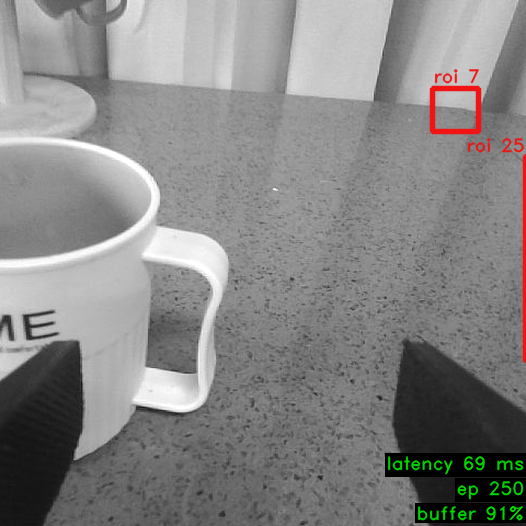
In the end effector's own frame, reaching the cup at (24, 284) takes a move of 2.4in to the left, 0.4in up and 1.4in forward.
